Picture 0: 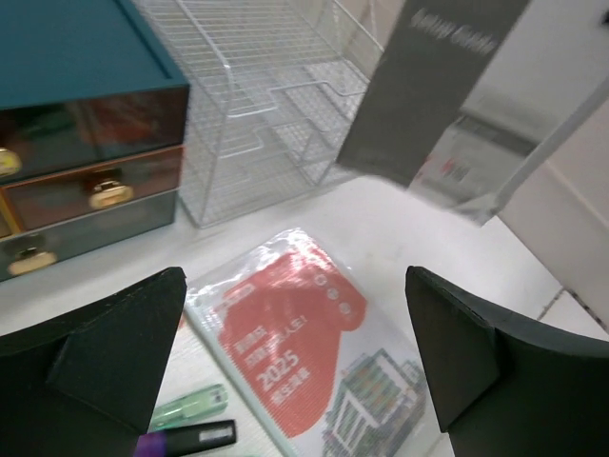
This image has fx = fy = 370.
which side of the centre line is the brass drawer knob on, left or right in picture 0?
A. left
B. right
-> A
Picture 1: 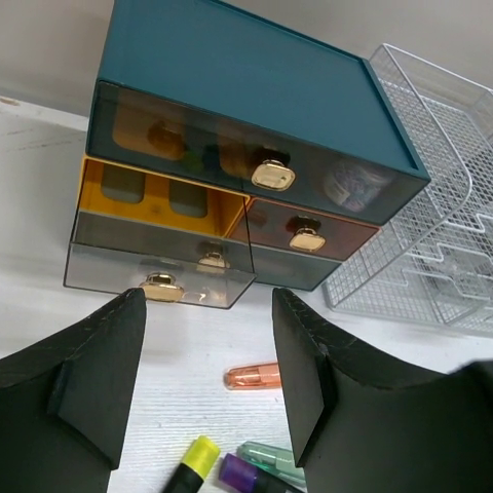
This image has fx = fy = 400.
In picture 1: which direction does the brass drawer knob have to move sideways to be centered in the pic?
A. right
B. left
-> A
